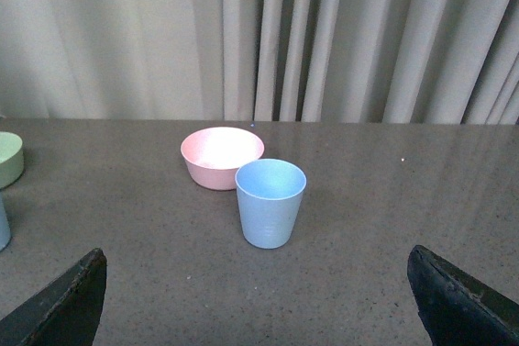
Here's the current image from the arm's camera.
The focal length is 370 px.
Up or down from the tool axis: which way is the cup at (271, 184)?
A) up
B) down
B

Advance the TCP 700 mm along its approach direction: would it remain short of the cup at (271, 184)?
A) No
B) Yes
A

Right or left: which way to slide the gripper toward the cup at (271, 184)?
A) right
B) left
A

